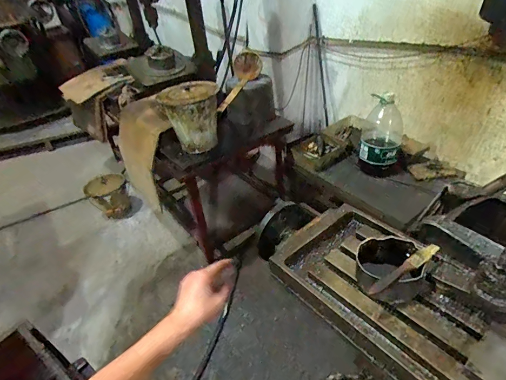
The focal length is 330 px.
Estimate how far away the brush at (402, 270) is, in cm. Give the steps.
Edges: (370, 295), (436, 245)
Physical size parallel to the image plane ≈ 13.4 cm
Size in pixels = √((436 − 370)² + (295 − 245)²) = 83 px
Distance from the camera = focal length × physical size / size in pixels = 330 × 13.4 / 83 = 53.3 cm
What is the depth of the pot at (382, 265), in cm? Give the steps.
Edges: (355, 269), (426, 269)
Physical size parallel to the image plane ≈ 12.4 cm
Size in pixels = 426 − 355 = 71 px
Distance from the camera = focal length × physical size / size in pixels = 330 × 12.4 / 71 = 57.6 cm
